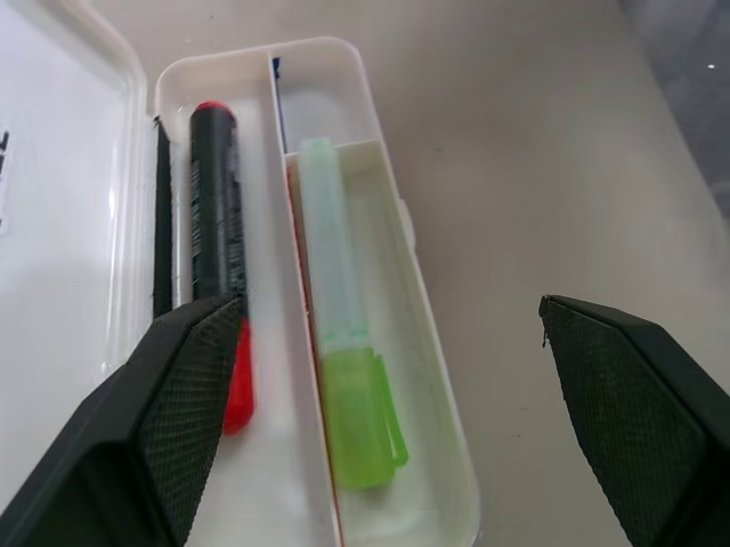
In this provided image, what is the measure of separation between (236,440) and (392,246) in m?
0.08

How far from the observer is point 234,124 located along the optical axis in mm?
181

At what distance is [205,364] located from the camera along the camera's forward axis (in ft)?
0.25

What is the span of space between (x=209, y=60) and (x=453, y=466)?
18.4cm

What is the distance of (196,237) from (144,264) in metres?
0.02

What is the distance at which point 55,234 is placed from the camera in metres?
0.13

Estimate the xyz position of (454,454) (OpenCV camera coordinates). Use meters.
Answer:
(0.027, 0.053, 0.133)

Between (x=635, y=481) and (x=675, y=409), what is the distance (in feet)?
0.05

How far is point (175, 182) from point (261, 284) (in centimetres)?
5.5

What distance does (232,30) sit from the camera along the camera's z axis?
0.732ft

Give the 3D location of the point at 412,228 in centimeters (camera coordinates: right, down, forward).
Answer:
(1.7, -1.6, 15.7)

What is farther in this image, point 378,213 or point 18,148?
point 378,213

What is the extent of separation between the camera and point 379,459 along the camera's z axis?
130 millimetres

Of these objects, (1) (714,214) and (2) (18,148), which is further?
(1) (714,214)

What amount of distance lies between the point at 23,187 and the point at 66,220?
0.01 meters

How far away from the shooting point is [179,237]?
16.4 centimetres

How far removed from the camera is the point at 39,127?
136 millimetres

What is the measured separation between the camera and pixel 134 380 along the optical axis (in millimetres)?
63

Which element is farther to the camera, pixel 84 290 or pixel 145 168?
pixel 145 168

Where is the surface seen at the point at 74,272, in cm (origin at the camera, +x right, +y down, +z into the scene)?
(-8.6, -0.1, 13.2)

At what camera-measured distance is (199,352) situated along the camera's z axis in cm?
7.5
